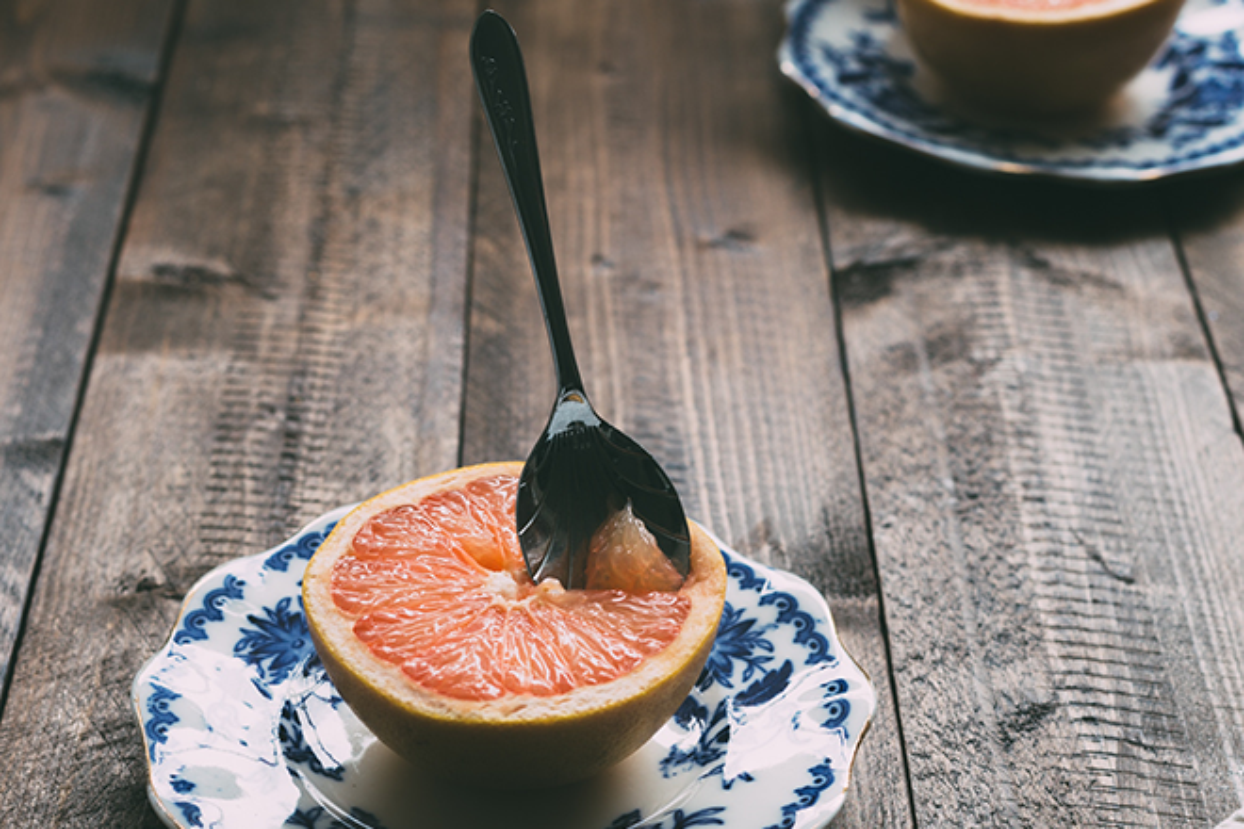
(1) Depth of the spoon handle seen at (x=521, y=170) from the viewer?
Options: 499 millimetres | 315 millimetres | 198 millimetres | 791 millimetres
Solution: 499 millimetres
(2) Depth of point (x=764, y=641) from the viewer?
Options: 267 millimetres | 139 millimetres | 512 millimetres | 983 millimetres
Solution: 512 millimetres
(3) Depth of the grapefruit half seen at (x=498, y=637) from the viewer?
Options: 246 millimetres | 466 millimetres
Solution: 466 millimetres
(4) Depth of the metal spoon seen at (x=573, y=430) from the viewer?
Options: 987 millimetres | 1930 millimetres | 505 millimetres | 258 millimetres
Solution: 505 millimetres
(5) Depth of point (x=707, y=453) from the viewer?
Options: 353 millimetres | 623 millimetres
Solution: 623 millimetres
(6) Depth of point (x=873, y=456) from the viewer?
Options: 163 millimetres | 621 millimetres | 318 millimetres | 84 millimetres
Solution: 621 millimetres
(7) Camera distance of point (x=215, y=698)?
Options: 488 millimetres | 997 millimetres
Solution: 488 millimetres
